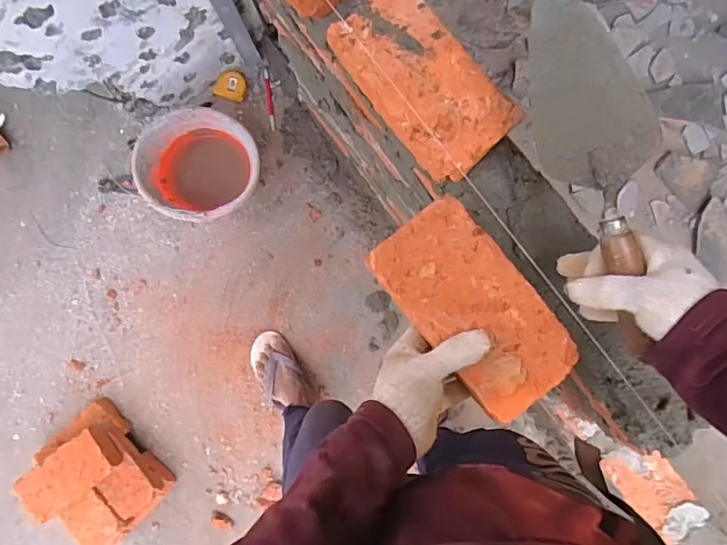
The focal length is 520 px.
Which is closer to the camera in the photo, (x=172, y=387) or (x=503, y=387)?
(x=503, y=387)

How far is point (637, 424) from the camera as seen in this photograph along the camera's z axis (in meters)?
0.553

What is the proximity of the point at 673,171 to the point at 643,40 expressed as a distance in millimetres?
310

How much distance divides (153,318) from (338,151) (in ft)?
1.945

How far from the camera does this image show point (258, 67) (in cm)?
120.7

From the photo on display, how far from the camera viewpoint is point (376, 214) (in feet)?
3.975

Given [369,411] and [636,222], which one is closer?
[369,411]

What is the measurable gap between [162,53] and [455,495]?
97.3cm

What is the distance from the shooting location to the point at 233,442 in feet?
4.045

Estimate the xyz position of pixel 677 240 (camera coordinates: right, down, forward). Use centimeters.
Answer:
(71.9, -7.3, 118.6)

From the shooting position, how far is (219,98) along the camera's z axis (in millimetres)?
1210

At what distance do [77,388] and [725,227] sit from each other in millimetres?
1540

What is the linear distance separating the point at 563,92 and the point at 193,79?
0.952m

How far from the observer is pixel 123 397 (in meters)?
1.240

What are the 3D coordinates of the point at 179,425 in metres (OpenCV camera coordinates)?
(-0.438, 0.365, 1.236)

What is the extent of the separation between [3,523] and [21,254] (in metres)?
0.647

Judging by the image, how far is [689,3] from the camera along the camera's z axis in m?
1.184

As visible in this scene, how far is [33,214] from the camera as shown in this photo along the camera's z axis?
1.236 metres

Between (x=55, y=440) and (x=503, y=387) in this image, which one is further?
(x=55, y=440)

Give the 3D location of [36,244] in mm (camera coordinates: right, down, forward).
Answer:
(-784, -68, 1244)

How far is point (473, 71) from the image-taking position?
0.508 m
